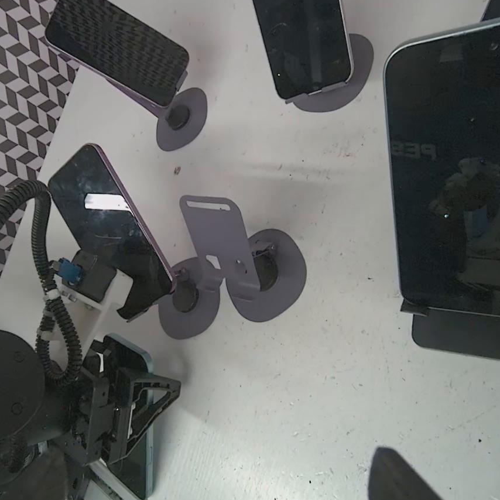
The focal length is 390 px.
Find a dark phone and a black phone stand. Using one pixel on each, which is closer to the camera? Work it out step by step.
Dark phone: pixel (92, 31), depth ≈ 43.2 cm
Black phone stand: pixel (466, 333), depth ≈ 26.9 cm
Compare the depths: 26.9 < 43.2
Closer: black phone stand
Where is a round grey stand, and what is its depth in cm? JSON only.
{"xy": [326, 102], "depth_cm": 38.5}
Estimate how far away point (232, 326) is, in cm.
37.6
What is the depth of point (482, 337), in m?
0.264
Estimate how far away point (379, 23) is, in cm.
37.6
